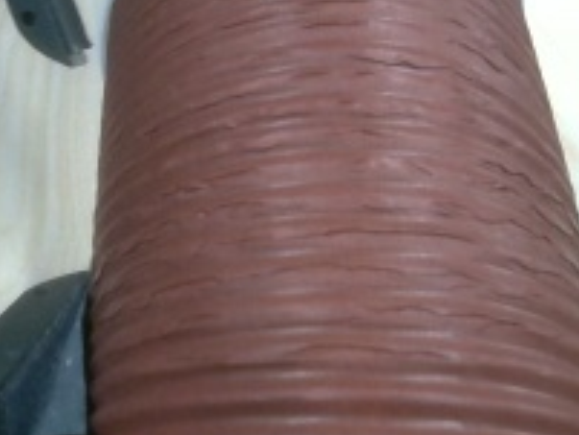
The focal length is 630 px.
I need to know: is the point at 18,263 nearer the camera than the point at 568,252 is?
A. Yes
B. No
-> B.
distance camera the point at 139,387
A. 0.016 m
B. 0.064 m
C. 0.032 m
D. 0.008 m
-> B.
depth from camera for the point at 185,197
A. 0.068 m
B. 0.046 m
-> A.
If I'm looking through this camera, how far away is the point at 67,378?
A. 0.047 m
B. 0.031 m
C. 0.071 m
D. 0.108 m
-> C.
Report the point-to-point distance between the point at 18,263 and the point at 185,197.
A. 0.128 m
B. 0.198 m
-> A.
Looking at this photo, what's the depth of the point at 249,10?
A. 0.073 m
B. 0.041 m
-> A.
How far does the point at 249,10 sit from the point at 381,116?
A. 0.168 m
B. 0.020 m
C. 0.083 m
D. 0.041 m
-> B.
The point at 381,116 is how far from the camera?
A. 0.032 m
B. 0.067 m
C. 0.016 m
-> B.
